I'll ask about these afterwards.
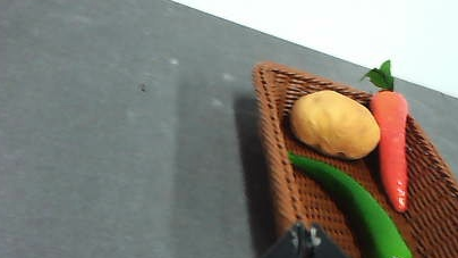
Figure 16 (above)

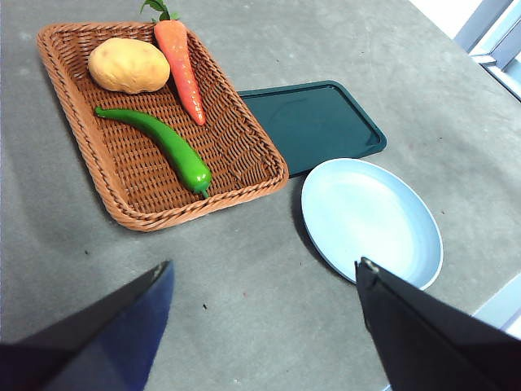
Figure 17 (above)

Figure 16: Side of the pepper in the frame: right.
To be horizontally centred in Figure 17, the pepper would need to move right.
